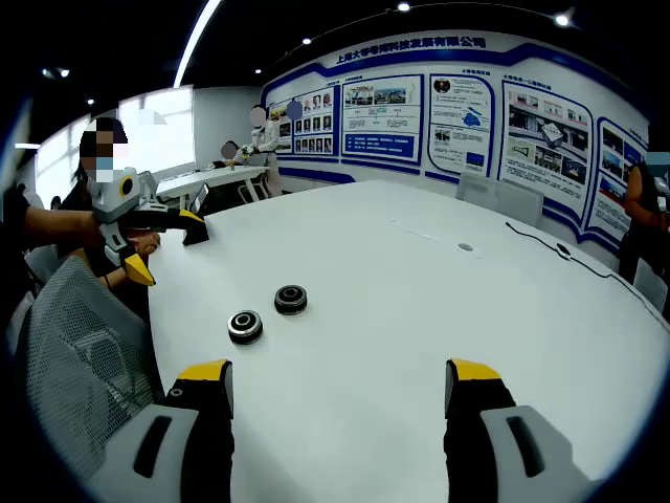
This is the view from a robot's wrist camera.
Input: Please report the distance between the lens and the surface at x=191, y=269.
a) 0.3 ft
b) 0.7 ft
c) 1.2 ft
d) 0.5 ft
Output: c
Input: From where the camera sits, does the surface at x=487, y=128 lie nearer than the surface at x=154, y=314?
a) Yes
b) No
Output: b
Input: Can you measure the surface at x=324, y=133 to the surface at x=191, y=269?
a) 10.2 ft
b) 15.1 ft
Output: a
